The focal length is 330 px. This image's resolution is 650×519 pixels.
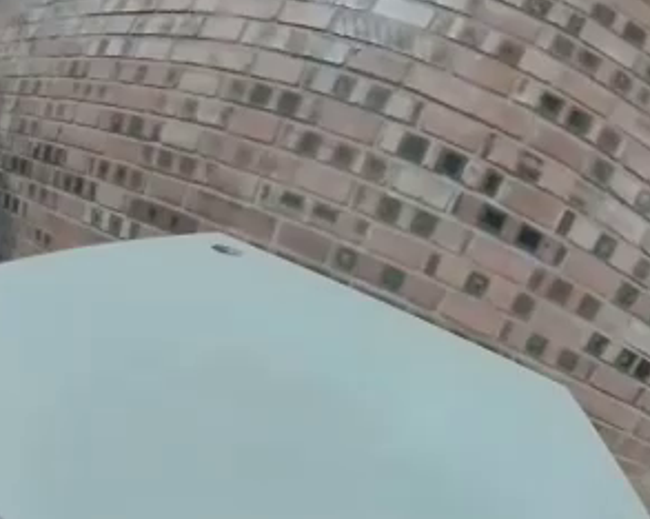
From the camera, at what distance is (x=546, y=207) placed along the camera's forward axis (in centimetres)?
53.4

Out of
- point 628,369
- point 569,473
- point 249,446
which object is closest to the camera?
point 249,446

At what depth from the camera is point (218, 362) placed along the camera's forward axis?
296 mm

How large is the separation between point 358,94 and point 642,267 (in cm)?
63.5

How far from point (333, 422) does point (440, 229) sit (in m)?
0.449

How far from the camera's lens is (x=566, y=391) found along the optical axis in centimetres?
49.6

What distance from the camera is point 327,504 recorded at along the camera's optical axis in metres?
0.171

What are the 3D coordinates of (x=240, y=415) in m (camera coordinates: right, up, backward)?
(-0.067, -0.110, -0.236)

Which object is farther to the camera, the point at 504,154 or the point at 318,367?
the point at 504,154

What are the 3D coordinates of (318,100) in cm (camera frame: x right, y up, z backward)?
(-2.3, 30.3, -67.1)

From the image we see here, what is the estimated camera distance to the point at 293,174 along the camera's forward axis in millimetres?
697

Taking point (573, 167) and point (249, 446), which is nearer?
point (249, 446)

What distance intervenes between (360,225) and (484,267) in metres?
0.247

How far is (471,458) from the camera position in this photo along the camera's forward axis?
0.244 m

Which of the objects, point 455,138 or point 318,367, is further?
point 455,138

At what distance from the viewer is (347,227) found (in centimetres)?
66.7

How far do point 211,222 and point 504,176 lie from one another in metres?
0.593

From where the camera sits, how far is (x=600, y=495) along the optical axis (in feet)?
0.684

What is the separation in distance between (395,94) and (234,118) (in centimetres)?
32.6

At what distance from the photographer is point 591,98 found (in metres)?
0.495

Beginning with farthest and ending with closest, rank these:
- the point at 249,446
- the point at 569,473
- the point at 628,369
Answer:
the point at 628,369 > the point at 569,473 > the point at 249,446

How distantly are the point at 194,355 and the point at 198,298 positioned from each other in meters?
0.126

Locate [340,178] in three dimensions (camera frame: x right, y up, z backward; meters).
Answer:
(0.026, 0.152, -0.665)
